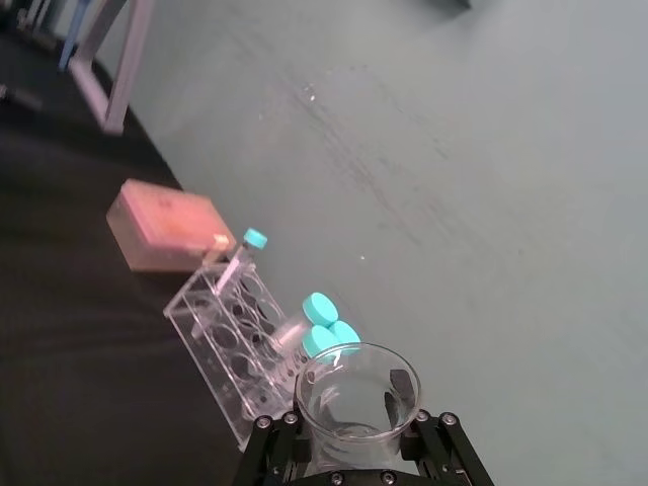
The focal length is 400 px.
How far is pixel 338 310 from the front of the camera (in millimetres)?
763

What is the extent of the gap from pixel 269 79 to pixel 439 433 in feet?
2.844

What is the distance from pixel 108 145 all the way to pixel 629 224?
28.48 inches

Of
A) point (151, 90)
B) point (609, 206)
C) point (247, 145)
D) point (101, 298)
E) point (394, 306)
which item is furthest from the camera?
point (151, 90)

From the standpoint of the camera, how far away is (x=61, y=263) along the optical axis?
35.5cm

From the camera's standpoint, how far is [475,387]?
25.08 inches

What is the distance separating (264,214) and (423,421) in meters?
0.754

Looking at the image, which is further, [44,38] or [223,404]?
[44,38]

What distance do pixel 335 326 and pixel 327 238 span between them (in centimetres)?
43.2

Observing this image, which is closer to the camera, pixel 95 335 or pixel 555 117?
pixel 95 335

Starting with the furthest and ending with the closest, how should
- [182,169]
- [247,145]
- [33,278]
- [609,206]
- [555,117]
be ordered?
[182,169], [247,145], [555,117], [609,206], [33,278]

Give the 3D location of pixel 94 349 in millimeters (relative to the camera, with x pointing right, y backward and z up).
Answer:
(-186, -322, -86)

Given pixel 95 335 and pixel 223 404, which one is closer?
pixel 95 335

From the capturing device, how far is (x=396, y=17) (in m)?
0.731

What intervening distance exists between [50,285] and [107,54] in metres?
1.123

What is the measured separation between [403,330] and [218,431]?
1.383 ft

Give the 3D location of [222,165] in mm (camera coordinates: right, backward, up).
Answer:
(-235, -928, 182)

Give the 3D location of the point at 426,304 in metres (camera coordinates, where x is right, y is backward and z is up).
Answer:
(0.177, -0.681, -0.104)

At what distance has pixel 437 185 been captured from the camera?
2.233 ft

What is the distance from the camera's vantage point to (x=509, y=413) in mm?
611

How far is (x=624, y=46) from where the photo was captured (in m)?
0.558

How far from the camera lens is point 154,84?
106.6cm

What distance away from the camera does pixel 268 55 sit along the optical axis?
2.876 ft
